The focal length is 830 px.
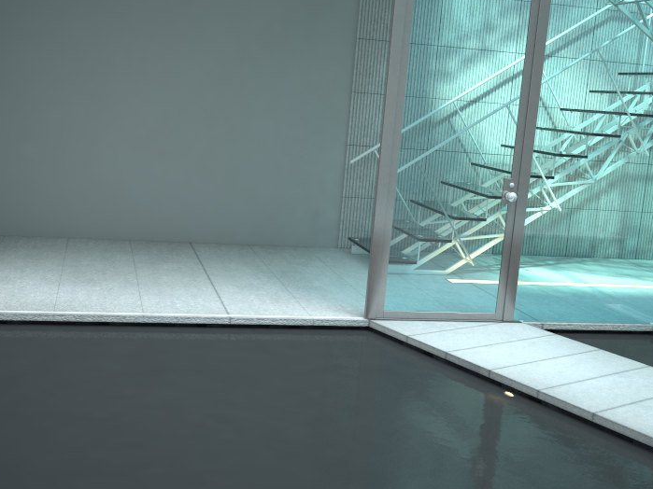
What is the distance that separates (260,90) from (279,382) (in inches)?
120

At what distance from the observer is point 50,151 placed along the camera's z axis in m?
5.79

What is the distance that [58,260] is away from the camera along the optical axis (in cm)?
519

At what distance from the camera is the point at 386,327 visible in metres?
4.39

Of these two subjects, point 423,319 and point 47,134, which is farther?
point 47,134

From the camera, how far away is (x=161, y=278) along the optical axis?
4982mm

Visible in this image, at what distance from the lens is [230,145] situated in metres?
6.12

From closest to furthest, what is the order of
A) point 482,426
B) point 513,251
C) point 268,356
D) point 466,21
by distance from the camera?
point 482,426 < point 268,356 < point 466,21 < point 513,251

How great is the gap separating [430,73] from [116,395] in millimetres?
2300

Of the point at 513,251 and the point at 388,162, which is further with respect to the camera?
the point at 513,251

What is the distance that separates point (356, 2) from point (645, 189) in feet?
8.41

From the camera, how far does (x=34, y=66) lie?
18.5ft

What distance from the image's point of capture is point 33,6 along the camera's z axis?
219 inches

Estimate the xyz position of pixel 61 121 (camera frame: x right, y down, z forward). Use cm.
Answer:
(-189, -87, 576)

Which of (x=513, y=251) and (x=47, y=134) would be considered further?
(x=47, y=134)

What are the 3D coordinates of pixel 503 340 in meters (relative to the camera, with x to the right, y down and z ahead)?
(0.90, 0.49, 4.36)

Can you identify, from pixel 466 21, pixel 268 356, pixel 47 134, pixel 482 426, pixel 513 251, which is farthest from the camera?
pixel 47 134

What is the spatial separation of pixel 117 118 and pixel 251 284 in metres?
1.75

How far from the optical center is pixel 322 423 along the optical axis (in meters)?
3.21

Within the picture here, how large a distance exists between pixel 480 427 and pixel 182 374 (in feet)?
4.11

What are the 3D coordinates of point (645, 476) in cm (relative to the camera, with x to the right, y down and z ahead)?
(112, 81, 304)

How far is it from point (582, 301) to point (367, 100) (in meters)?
2.35

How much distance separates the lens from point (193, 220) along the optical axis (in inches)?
243
